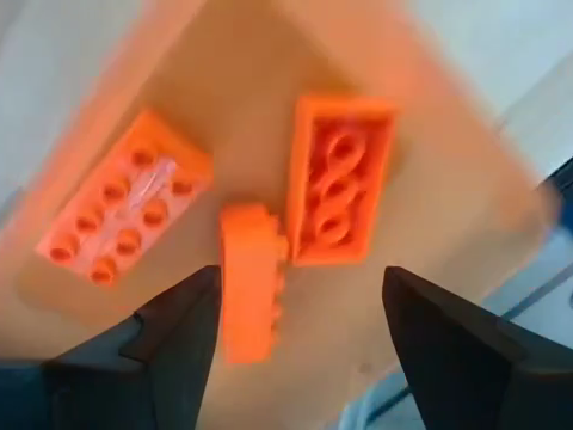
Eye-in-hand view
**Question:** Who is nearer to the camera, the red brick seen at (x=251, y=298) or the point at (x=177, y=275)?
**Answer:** The red brick seen at (x=251, y=298).

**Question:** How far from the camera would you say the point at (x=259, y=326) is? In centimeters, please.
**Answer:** 16.2cm.

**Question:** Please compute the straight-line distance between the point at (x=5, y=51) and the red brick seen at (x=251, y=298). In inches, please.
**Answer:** 4.8in.

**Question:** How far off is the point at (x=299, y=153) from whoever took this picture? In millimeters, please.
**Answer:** 140mm.

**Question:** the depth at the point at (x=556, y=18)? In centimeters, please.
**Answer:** 15.7cm.

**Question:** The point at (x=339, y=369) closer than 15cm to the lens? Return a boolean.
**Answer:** False

